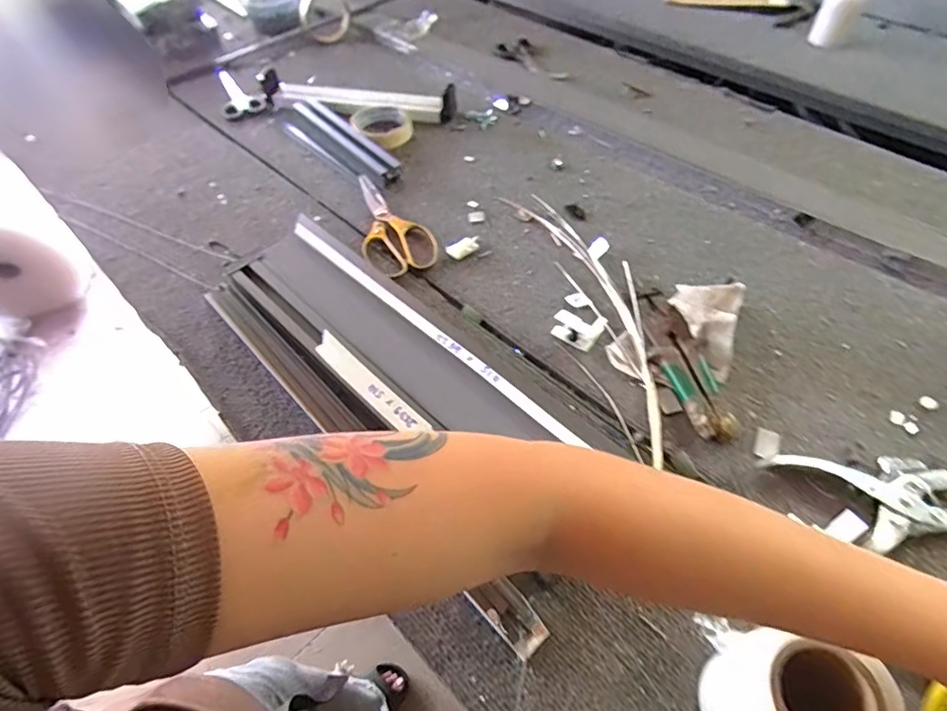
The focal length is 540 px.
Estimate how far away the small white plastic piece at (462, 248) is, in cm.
65.0
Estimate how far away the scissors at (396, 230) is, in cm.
67.8
